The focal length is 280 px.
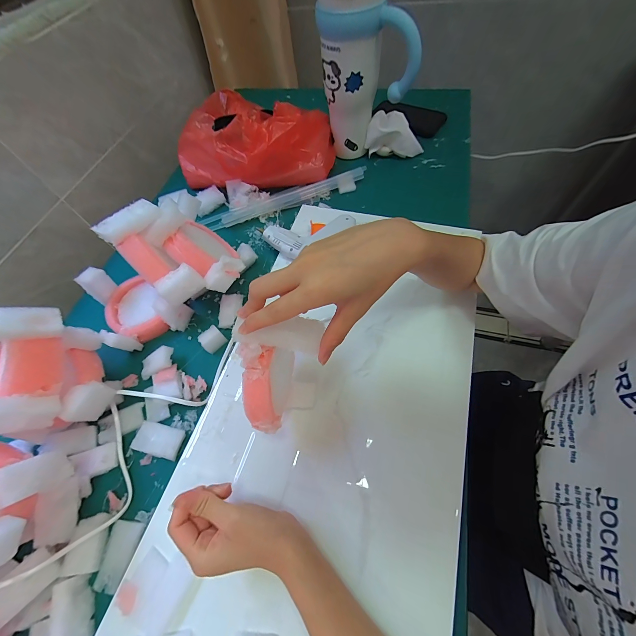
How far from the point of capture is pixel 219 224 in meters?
0.49

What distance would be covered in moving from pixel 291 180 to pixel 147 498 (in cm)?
51.6

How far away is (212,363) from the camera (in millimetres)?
382

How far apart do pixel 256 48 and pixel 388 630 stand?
44.23 inches

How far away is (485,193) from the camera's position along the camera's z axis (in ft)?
3.43

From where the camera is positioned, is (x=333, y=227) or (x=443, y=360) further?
(x=333, y=227)

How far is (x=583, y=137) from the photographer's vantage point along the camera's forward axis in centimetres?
90.9

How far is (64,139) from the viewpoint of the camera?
0.50 meters

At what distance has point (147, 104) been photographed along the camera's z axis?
2.090 feet

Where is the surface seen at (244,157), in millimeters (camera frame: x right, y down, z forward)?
(-117, -257, 446)

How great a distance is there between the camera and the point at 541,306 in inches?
10.89

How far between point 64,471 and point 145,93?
758mm

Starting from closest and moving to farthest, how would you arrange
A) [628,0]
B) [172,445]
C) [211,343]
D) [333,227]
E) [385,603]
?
[385,603], [172,445], [211,343], [333,227], [628,0]

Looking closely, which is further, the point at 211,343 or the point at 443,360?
the point at 211,343

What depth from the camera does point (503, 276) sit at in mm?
289

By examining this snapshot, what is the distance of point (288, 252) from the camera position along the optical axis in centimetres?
42.5

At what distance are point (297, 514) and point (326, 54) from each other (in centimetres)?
61.3

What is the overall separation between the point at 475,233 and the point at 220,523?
49.0 centimetres

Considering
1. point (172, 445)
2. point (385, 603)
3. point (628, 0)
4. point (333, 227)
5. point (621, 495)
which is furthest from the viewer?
point (628, 0)

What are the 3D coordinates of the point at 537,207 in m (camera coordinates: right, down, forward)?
(0.868, -0.438, 1.110)

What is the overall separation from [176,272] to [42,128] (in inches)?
16.32

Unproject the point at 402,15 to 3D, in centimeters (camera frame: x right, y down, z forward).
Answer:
(11.3, -40.3, 37.3)

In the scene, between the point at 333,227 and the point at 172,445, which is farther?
the point at 333,227
